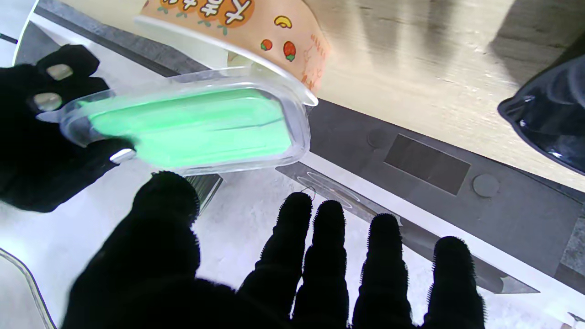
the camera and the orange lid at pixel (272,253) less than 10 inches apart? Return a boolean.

no orange lid in view

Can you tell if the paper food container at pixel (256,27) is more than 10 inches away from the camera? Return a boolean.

false

